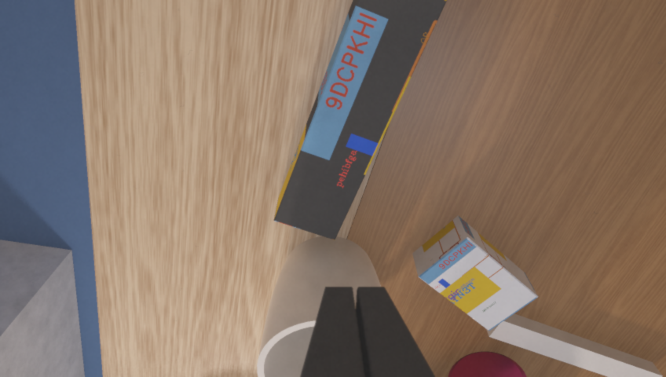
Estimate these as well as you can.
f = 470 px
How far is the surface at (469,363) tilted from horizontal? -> 90°
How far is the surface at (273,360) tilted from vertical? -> 1°
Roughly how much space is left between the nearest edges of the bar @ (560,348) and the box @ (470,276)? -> 13 millimetres
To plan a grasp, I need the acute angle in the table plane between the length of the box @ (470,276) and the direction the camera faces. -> 48°
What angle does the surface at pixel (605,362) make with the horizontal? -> 0°
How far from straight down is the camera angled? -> 29°
